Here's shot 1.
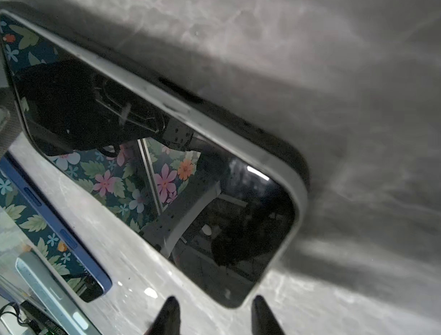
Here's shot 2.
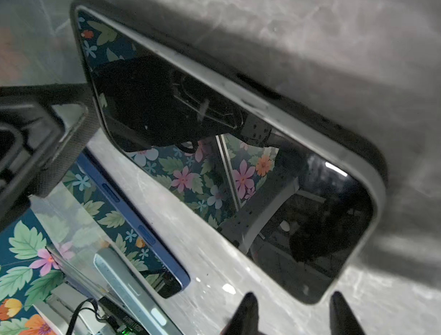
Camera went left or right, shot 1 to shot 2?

left

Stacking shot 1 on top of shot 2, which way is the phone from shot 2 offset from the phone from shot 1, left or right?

right

